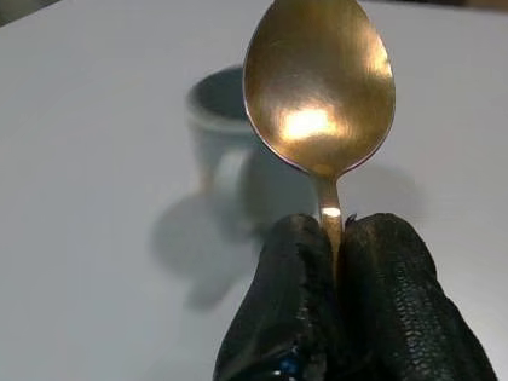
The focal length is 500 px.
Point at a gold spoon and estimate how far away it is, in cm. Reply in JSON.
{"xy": [318, 87], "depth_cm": 12.8}
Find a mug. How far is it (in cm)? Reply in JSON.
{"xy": [252, 188], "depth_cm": 24.2}
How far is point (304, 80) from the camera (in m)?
0.128
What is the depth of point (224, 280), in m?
0.256
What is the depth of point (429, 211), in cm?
29.2
